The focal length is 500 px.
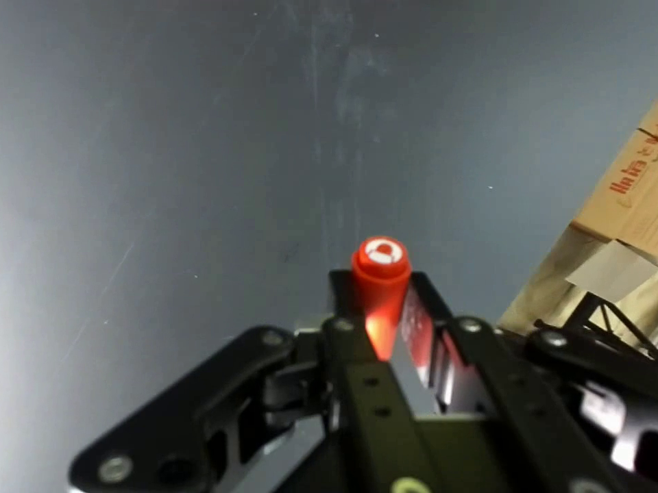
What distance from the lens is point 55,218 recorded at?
30.6 centimetres

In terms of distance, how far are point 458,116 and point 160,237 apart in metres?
0.250

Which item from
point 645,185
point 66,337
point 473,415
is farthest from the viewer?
point 645,185

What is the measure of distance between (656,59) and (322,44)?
0.338m

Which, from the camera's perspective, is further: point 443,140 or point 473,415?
point 443,140

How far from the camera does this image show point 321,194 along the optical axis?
384mm

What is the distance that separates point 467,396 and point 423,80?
1.027 feet

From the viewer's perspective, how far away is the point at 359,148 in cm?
38.2

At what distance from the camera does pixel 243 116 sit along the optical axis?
33.2 cm

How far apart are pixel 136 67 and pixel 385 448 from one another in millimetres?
280

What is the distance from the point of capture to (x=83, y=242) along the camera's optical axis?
320 mm

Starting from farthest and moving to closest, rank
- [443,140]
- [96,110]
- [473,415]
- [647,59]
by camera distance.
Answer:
[647,59] → [443,140] → [96,110] → [473,415]

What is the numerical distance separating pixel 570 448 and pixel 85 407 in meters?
0.384

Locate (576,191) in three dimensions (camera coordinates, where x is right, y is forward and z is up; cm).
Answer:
(24.1, 51.4, 5.4)

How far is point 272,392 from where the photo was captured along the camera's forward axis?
0.385 ft

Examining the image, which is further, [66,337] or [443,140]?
[443,140]

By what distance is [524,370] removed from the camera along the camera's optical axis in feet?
0.346

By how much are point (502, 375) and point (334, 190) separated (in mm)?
295

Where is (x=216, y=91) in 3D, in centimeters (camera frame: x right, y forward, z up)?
(-7.2, 31.7, 9.9)

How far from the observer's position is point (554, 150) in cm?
47.5

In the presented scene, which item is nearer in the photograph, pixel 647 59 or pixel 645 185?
pixel 647 59

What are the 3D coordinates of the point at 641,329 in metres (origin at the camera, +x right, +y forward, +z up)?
(1.491, 2.533, -0.397)

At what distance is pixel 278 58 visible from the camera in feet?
1.069
